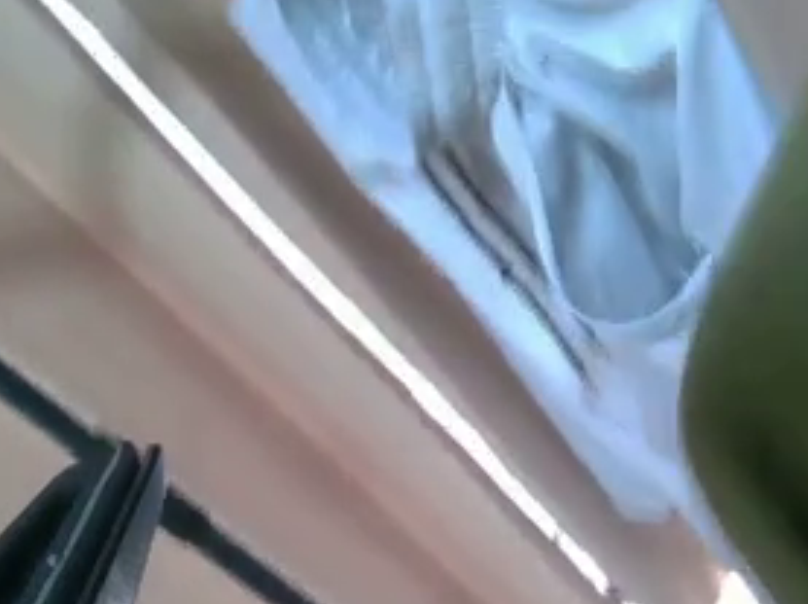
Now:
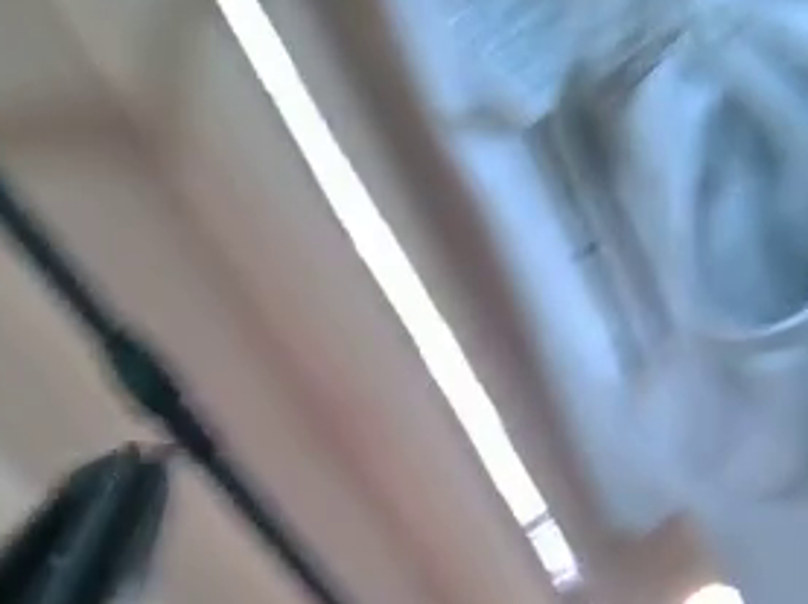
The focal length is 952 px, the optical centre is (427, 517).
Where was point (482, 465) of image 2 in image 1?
[485, 485]
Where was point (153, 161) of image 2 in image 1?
[109, 266]
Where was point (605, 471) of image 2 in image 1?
[606, 468]
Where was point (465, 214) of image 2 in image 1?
[409, 254]
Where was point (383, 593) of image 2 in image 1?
out of view
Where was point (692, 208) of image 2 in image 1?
[558, 225]
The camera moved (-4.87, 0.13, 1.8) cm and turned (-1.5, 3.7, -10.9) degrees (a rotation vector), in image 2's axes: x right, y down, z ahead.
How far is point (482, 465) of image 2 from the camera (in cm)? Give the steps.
In image 1: (485, 485)
Lens distortion: small
Without the rotation = (485, 485) rotated by (1.5, -3.7, 10.9) degrees = (431, 466)
Disparity in x = 431 - 482 = -51 px
Pixels from centre = 431 - 427 = 4 px
Depth = (focal length * move right - pixels from centre * move ahead) / disparity = (952 * (-4.87) - 4 * 1.8) / (-51) = (-4636.24 - 7.2) / (-51) = -4643.44 / (-51) = 91.0 cm
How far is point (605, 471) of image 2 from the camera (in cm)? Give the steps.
In image 1: (606, 468)
Lens distortion: small
Without the rotation = (606, 468) rotated by (1.5, -3.7, 10.9) degrees = (552, 472)
Disparity in x = 552 - 605 = -53 px
Pixels from centre = 552 - 427 = 125 px
Depth = (focal length * move right - pixels from centre * move ahead) / disparity = (952 * (-4.87) - 125 * 1.8) / (-53) = (-4636.24 - 225) / (-53) = -4861.24 / (-53) = 91.7 cm
